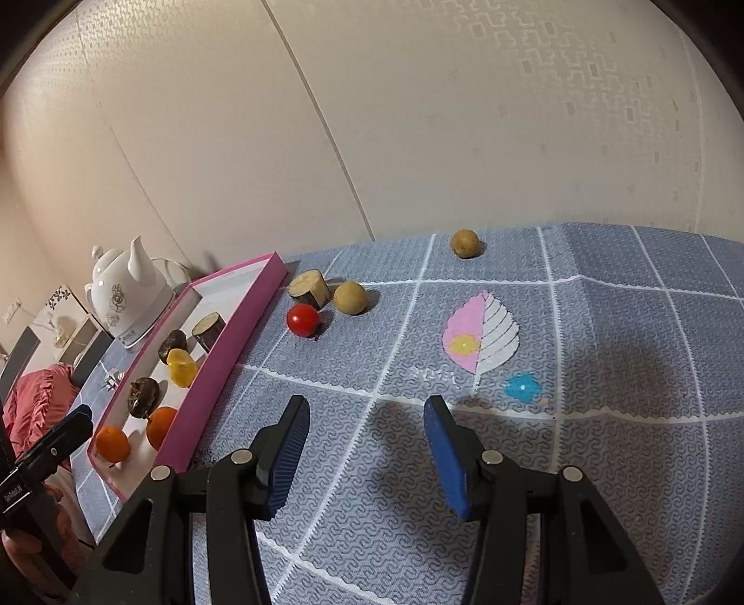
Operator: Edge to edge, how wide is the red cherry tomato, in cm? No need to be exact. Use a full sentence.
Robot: The physical width of the red cherry tomato comes out to 3cm.
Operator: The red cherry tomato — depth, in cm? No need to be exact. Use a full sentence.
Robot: The depth at the red cherry tomato is 22cm.
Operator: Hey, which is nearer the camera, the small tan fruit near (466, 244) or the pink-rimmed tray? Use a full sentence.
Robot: Comparing how far the small tan fruit near (466, 244) and the pink-rimmed tray are from the camera, the nearer is the small tan fruit.
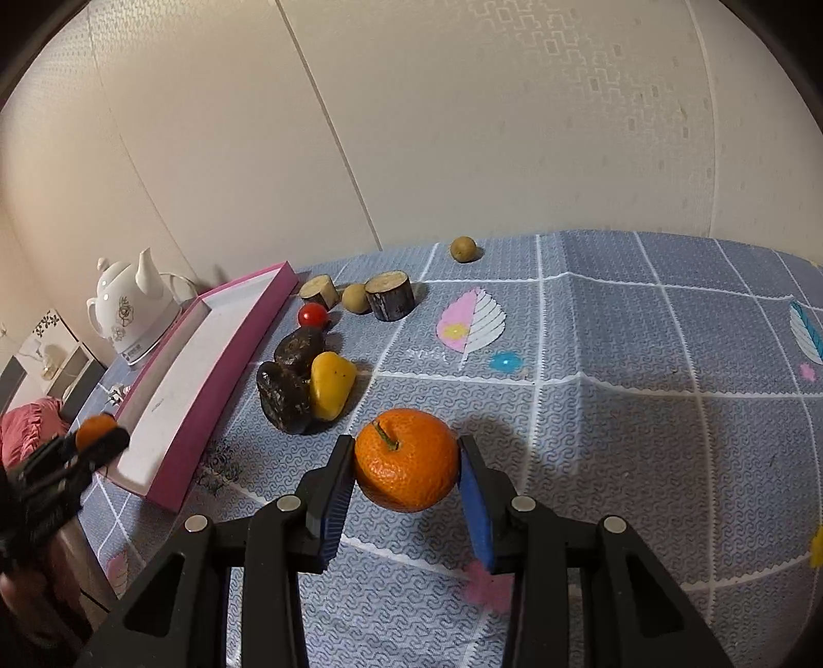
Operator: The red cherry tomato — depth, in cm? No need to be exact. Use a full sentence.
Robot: The depth at the red cherry tomato is 26cm.
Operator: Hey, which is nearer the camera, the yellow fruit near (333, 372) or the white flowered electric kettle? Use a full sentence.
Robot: Comparing how far the yellow fruit near (333, 372) and the white flowered electric kettle are from the camera, the nearer is the yellow fruit.
